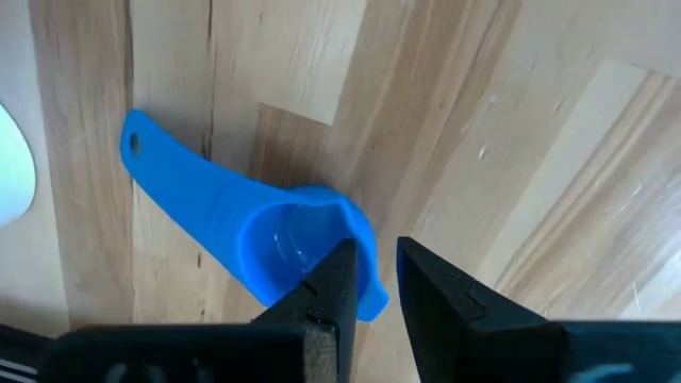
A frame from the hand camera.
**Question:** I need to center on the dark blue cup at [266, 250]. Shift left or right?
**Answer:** left

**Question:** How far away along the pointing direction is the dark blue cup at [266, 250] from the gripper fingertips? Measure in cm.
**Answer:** 3.7 cm

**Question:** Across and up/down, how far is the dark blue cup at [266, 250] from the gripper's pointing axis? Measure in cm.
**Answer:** left by 4.6 cm, then down by 2.1 cm

